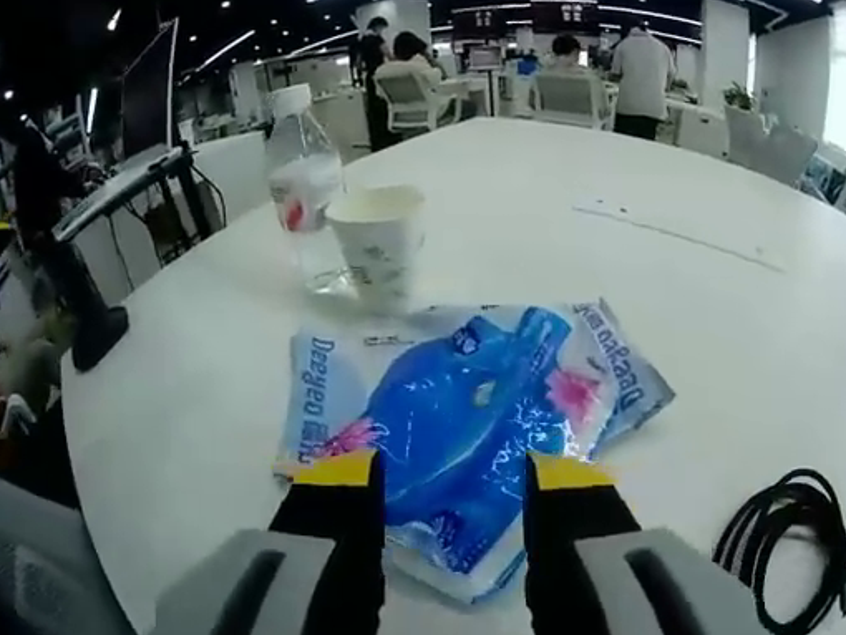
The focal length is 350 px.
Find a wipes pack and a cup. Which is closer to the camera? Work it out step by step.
Wipes pack: at (458, 392), depth ≈ 16.7 cm
Cup: at (374, 222), depth ≈ 21.5 cm
Compare the depths: 16.7 < 21.5
Closer: wipes pack
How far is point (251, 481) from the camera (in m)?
0.160
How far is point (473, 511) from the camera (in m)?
0.125
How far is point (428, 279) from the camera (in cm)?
30.5
